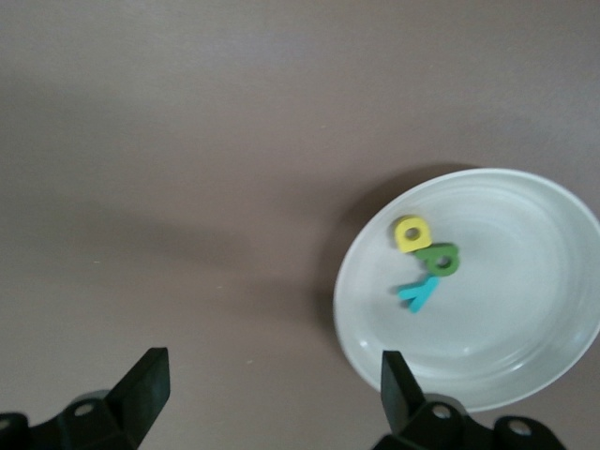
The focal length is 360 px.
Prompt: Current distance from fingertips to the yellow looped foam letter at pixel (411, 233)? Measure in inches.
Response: 5.8 in.

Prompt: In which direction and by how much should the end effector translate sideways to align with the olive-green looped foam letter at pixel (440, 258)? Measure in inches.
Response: Right by 4.6 in.

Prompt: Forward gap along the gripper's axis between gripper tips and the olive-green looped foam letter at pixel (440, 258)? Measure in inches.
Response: 4.4 in.

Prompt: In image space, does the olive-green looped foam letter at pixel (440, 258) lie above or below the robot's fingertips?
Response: Above.

